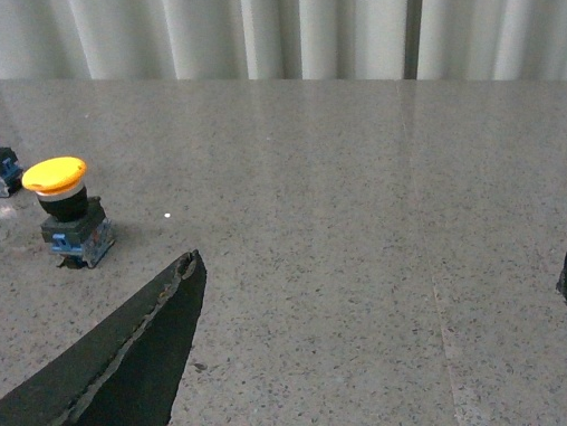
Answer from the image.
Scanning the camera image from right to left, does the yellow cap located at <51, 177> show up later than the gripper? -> Yes.
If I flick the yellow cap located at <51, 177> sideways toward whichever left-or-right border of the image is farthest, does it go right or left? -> Right.
